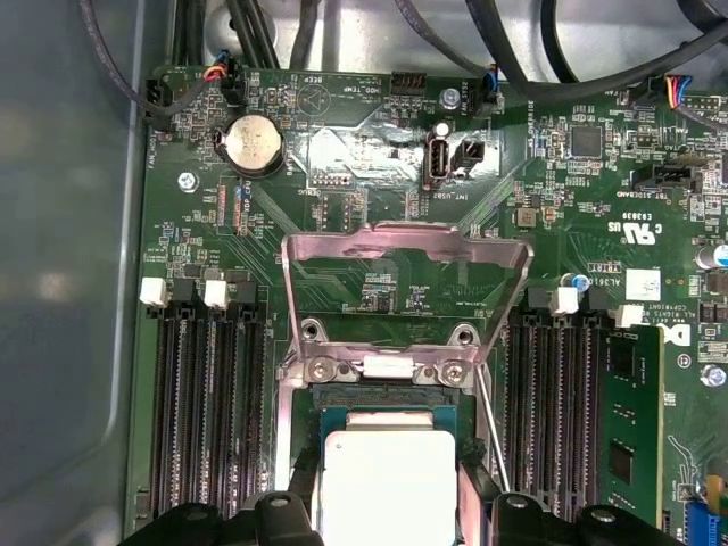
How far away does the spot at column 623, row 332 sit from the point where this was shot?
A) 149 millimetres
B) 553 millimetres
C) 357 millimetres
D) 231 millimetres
A) 149 millimetres
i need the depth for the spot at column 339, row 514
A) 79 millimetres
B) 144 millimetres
B) 144 millimetres
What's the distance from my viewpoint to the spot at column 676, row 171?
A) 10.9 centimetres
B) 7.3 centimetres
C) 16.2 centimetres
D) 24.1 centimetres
C) 16.2 centimetres
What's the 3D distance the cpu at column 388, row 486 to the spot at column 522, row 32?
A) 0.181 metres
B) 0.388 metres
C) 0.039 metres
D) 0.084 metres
A) 0.181 metres
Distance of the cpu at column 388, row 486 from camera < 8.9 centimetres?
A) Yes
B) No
B) No
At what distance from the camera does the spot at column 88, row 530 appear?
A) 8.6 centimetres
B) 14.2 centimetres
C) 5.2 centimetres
B) 14.2 centimetres
